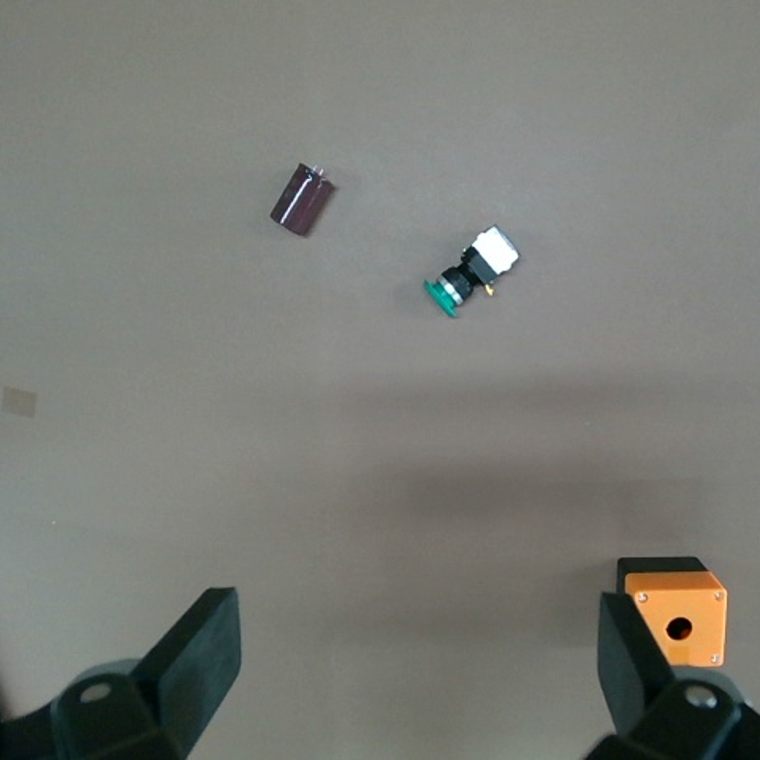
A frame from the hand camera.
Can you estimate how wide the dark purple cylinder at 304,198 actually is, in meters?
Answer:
Looks like 0.033 m.
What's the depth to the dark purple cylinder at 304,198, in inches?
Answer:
It's 19.4 in away.
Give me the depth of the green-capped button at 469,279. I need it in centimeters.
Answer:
About 50.6 cm.
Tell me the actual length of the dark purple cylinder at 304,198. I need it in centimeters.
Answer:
around 5.4 cm
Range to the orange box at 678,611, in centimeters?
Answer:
Roughly 50.7 cm.
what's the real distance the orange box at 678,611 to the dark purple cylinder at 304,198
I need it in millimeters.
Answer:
My estimate is 458 mm.
